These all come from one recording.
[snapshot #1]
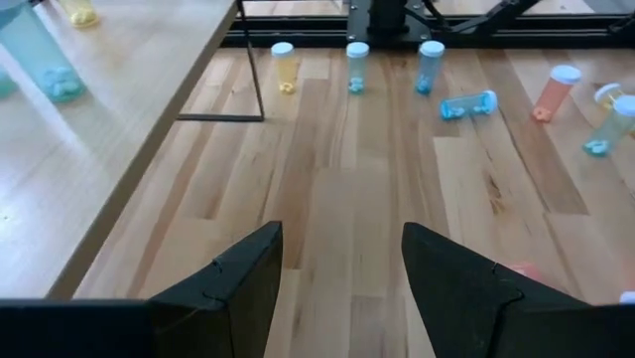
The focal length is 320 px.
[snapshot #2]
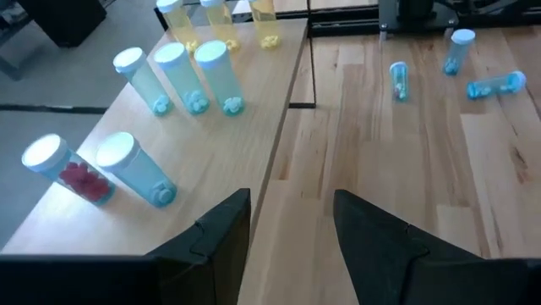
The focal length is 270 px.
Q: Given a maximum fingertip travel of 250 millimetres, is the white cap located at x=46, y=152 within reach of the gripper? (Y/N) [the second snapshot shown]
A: Y.
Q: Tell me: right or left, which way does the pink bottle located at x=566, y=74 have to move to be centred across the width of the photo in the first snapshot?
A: Left.
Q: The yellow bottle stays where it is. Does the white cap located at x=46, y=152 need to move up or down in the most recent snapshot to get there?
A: Up.
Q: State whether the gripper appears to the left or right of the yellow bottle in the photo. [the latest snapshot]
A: Right.
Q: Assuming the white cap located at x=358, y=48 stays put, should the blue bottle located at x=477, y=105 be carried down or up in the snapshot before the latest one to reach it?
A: Up.
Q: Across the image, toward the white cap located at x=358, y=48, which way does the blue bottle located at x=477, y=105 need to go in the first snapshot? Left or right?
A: Left.
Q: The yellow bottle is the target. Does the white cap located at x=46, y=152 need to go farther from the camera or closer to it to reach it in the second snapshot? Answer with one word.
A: Farther.
